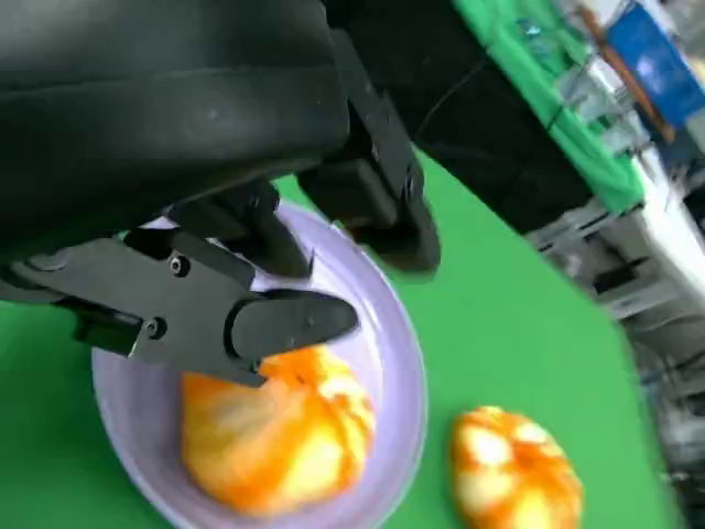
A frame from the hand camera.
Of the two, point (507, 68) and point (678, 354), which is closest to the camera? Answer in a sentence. Measured from the camera, the closer of point (507, 68) and point (678, 354) is point (507, 68).
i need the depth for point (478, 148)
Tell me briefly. The range from the camera to point (478, 148) is 33.4 in.
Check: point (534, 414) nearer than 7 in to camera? nope
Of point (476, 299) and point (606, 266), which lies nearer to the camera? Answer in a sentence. When point (476, 299) and point (606, 266) are compared by distance to the camera, the closer is point (476, 299).
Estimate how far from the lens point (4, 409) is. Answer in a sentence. Relative to the camera, point (4, 409) sits at a depth of 6.6 in.
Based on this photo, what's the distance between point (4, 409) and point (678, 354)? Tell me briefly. The Euclidean distance from point (4, 409) to point (678, 354) measures 145.9 in.
